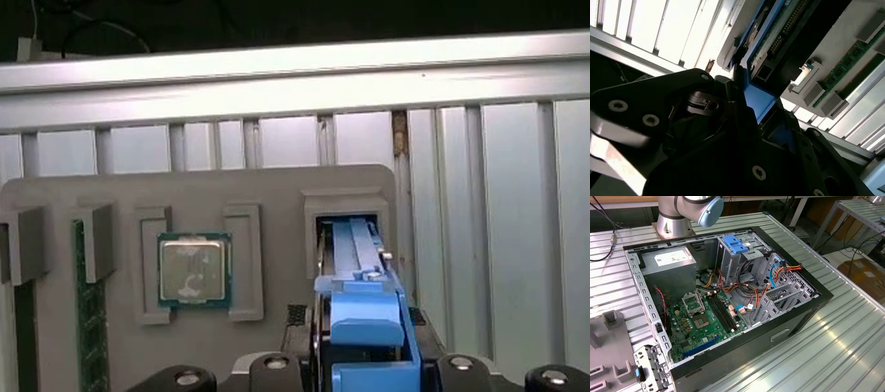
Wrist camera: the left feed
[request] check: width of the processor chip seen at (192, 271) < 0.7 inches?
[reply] Nope
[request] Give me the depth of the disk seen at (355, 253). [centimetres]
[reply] About 18.3 centimetres.
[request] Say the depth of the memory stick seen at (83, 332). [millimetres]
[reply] The depth is 243 millimetres.
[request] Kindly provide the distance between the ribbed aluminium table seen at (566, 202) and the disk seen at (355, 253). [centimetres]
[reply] ~15.4 centimetres
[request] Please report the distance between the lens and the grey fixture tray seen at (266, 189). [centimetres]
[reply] It's roughly 26.8 centimetres from the lens.
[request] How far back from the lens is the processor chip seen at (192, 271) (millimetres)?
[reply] Maybe 256 millimetres.
